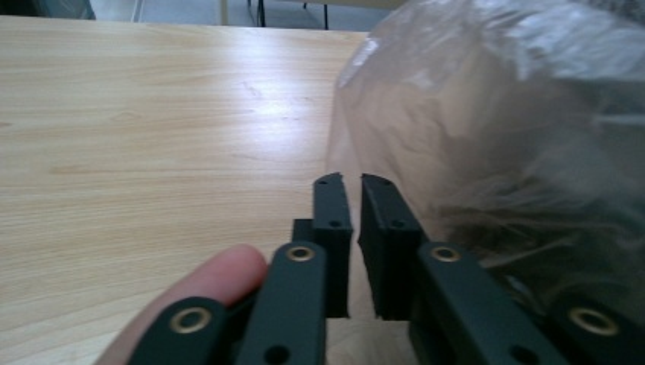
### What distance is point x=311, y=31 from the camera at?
0.444 m

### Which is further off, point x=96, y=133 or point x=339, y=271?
Point x=96, y=133

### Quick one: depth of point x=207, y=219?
0.206 m

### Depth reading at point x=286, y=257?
0.070 m

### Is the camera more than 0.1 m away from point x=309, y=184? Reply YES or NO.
YES

